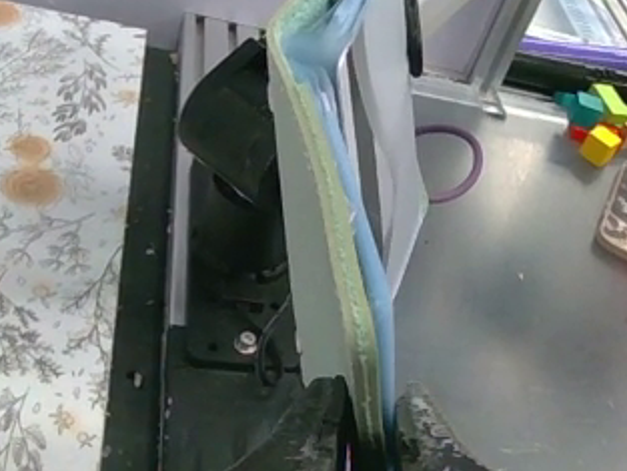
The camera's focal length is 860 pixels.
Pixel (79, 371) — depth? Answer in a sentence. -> Along the camera's viewing axis, pixel (79, 371) is 49.7 centimetres out.
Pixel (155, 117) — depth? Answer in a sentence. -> Along the camera's viewing axis, pixel (155, 117) is 69.4 centimetres out.
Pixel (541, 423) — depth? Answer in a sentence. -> Along the camera's viewing axis, pixel (541, 423) is 55.6 centimetres out.
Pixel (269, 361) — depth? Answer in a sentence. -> Along the camera's viewing axis, pixel (269, 361) is 52.8 centimetres out.
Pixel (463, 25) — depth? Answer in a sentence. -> Along the camera's viewing axis, pixel (463, 25) is 83.0 centimetres out.
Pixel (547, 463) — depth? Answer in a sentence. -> Along the camera's viewing axis, pixel (547, 463) is 53.2 centimetres out.
